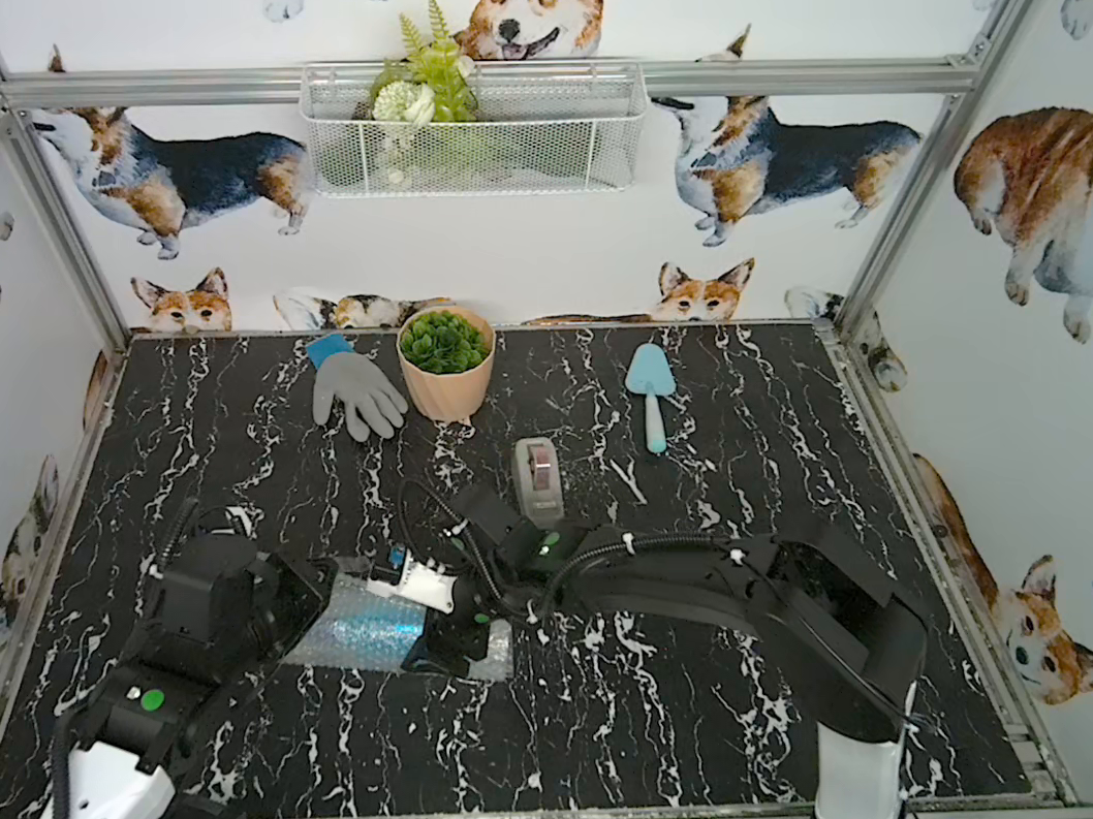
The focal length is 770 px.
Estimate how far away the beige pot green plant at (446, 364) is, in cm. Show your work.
Actual size ≈ 12.4 cm
Endpoints: (400, 364), (492, 364)
Size in pixels = 492 − 400 = 92 px
Distance from the camera = focal length × actual size ÷ size in pixels = 770 × 12.4 ÷ 92 = 103.8 cm
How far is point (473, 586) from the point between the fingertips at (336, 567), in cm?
14.1
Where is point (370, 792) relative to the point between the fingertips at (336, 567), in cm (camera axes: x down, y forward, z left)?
24.2, 2.5, -3.2
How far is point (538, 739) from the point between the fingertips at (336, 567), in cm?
29.9
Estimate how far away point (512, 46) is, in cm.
94.6
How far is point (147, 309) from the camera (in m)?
1.247
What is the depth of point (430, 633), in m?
0.771
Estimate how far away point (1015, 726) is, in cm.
87.0
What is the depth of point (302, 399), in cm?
115.5
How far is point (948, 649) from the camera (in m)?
0.905
